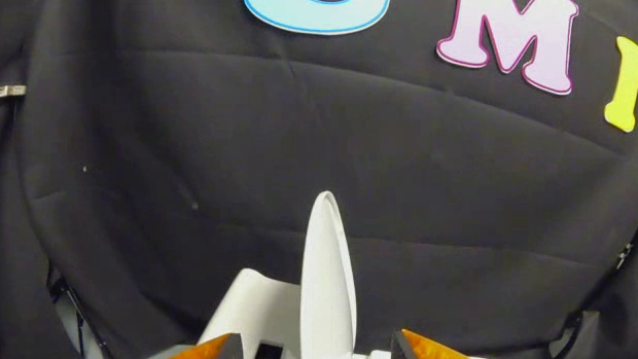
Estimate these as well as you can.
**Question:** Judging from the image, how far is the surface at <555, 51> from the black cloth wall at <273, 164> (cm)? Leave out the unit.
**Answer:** 72.2

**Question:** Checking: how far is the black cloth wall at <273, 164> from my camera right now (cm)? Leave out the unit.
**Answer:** 68.4

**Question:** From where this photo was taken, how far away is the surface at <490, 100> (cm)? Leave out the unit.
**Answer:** 64.6

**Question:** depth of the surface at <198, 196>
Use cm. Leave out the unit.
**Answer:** 70.1

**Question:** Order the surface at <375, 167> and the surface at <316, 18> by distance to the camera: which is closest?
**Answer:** surface at <316, 18>

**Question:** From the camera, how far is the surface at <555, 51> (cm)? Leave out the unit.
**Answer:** 59.4

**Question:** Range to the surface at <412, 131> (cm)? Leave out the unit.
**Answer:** 66.9

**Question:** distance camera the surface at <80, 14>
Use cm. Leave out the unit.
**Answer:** 54.0

